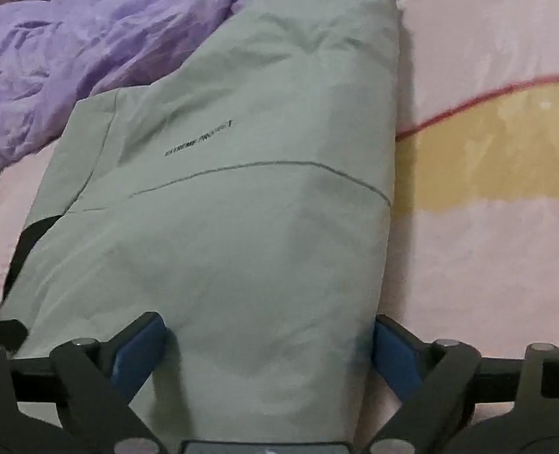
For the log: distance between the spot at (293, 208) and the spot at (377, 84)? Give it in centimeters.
8.2 cm

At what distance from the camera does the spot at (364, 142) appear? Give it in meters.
0.157 m

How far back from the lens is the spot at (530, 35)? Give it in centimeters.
21.7 cm

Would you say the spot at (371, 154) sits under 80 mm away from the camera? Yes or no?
No

